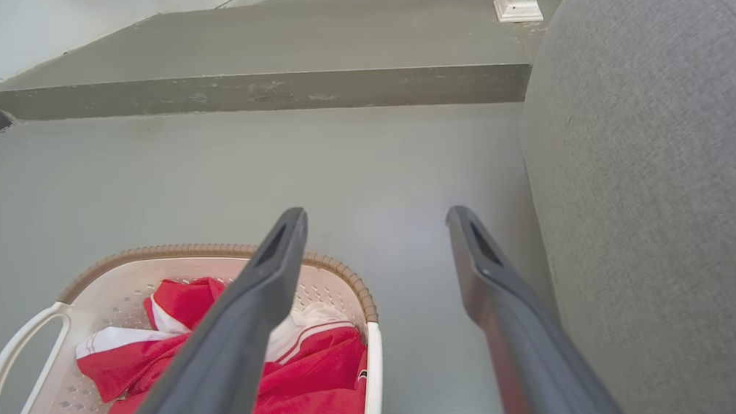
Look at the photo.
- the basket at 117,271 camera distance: 33.6 cm
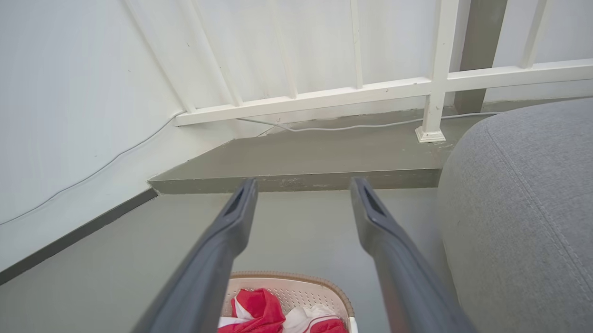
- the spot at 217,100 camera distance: 89.2 cm
